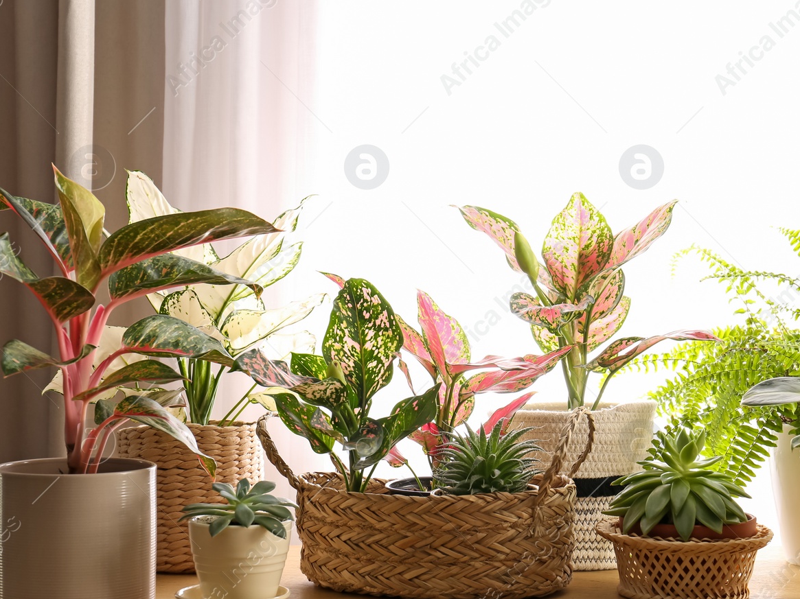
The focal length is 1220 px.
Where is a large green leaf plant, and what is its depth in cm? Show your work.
Location: (116, 285)
Edges: (85, 188), (96, 469)
Span in the image = sqrt((96 - 85)**2 + (469 - 188)**2) = 281 px
Actual span ~ 25.0 cm
Depth = focal length * actual span / span in the image = 1220 * 25.0 / 281 = 108.5 cm
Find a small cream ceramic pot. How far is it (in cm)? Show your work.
Location: (238, 560)
Edges: (191, 553), (283, 568)
Span in the image = sqrt((283 - 191)**2 + (568 - 553)**2) = 93 px
Actual span ~ 8.3 cm
Depth = focal length * actual span / span in the image = 1220 * 8.3 / 93 = 108.9 cm
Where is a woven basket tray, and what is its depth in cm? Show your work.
Location: (436, 536)
Edges: (297, 526), (570, 546)
Span in the image = sqrt((570 - 297)**2 + (546 - 526)**2) = 274 px
Actual span ~ 26.2 cm
Depth = focal length * actual span / span in the image = 1220 * 26.2 / 274 = 116.7 cm
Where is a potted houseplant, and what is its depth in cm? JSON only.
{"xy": [94, 379], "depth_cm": 113.0}
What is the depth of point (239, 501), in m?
1.11
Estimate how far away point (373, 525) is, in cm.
116.6
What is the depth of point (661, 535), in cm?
117.5
